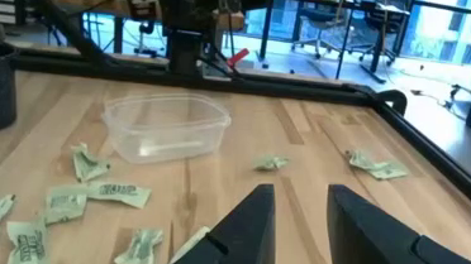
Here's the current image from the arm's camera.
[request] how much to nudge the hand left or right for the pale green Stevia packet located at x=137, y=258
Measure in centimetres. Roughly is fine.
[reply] The left/right displacement of the pale green Stevia packet located at x=137, y=258 relative to the tool tip is 11 cm to the left.
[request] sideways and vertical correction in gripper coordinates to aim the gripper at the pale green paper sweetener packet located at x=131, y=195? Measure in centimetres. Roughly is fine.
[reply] To center the pale green paper sweetener packet located at x=131, y=195 on the tool axis, the gripper moves 15 cm to the left and 14 cm down.
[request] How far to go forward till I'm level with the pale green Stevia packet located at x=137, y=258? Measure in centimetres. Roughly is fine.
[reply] The forward offset of the pale green Stevia packet located at x=137, y=258 from the gripper's fingertips along the approach axis is 16 cm.
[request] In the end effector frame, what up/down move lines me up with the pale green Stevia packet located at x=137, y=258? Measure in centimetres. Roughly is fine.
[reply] The TCP, moving up or down in the tool frame to center on the pale green Stevia packet located at x=137, y=258, needs to go 14 cm down.
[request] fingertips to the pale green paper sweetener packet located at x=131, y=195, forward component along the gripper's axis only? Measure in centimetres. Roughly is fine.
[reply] The pale green paper sweetener packet located at x=131, y=195 lies ahead of the gripper tips, along the gripper axis, by 26 cm.
